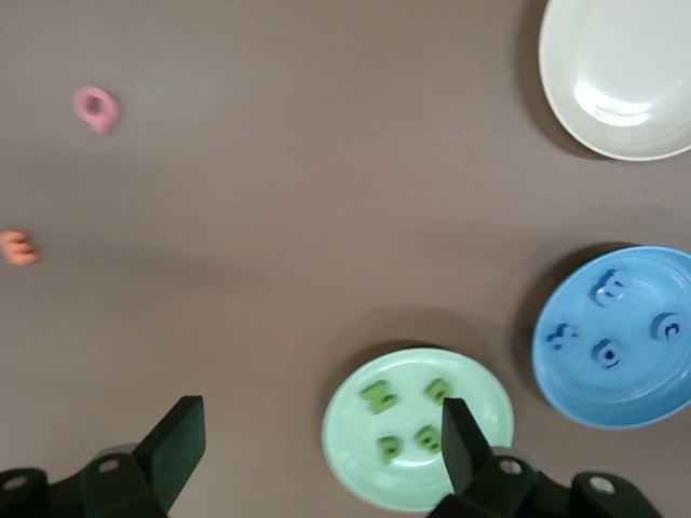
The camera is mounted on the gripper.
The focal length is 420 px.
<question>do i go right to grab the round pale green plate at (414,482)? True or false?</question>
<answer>True.</answer>
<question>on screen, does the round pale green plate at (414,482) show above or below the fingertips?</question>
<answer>Below.</answer>
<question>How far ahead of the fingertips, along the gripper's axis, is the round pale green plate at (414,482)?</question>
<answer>29.4cm.</answer>
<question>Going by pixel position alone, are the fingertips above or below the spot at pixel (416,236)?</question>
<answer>Below.</answer>
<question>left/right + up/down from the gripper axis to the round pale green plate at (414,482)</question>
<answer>Right by 8.4cm / down by 21.5cm.</answer>
